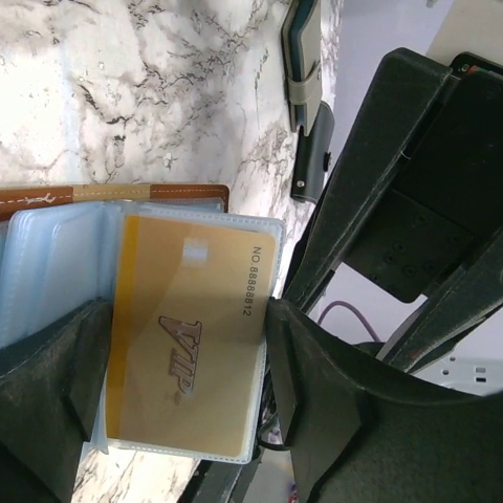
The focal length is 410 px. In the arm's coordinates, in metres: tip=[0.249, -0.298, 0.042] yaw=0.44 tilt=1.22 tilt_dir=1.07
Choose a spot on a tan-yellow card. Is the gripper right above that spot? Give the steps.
Tan-yellow card: pixel (194, 282)
Spot straight below the gripper: (185, 308)
Offset right in the picture: about 0.000 m
Offset up in the picture: about 0.010 m
Picture right, in the arm's axes = (cos(yaw), sin(yaw)) = (cos(0.44), sin(0.44)) = (0.905, 0.426)
Picture up, in the arm's axes = (-sin(yaw), cos(yaw)) = (-0.426, 0.905)
Move = offset right * picture right + offset up * picture up = 0.000 * (0.905, 0.426) + 0.010 * (-0.426, 0.905) = (-0.004, 0.009) m
Goal = tip + move = (0.249, -0.298) + (-0.004, 0.009) = (0.245, -0.289) m
Distance to move = sqrt((-0.004)^2 + 0.009^2) = 0.010 m
Lined up (within 0.02 m)? 0.010 < 0.02, so yes
